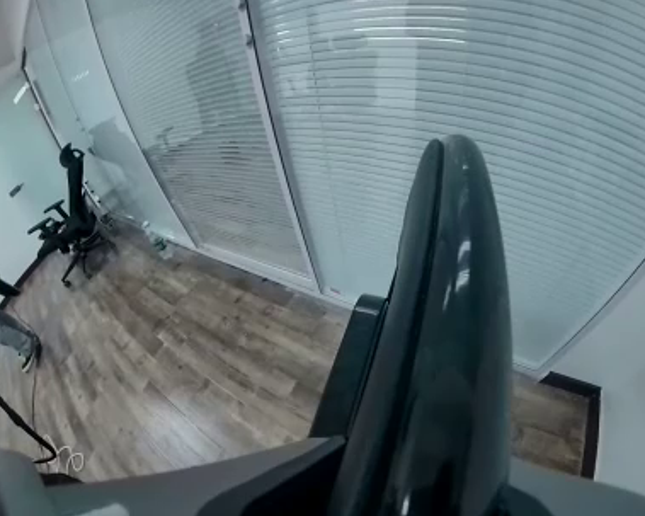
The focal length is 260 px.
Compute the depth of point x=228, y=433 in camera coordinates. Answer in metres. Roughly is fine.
Maybe 0.93 metres.
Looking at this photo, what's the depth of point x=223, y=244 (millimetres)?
About 1704 millimetres.
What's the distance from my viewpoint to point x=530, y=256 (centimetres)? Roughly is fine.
I'd say 58 centimetres.
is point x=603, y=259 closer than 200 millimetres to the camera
no
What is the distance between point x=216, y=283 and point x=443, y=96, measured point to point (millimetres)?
Estimated: 1575 millimetres.
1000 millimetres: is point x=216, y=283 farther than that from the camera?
yes
